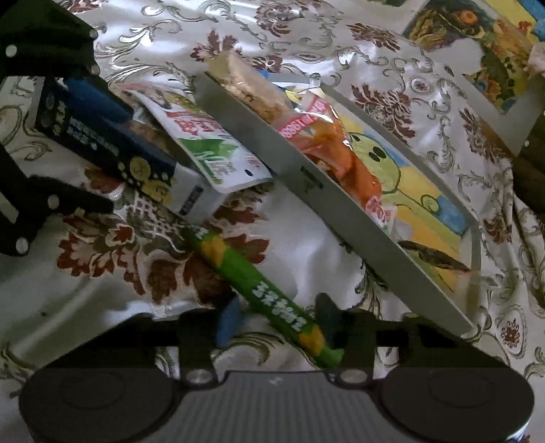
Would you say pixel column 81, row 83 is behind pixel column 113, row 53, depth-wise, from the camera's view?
Nope

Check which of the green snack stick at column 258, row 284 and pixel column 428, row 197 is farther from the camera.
pixel column 428, row 197

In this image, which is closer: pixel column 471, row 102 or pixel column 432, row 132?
pixel column 432, row 132

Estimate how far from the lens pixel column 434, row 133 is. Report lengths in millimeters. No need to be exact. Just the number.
485

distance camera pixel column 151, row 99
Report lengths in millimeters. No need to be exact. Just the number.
176

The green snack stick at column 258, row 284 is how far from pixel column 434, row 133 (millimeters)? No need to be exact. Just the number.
549

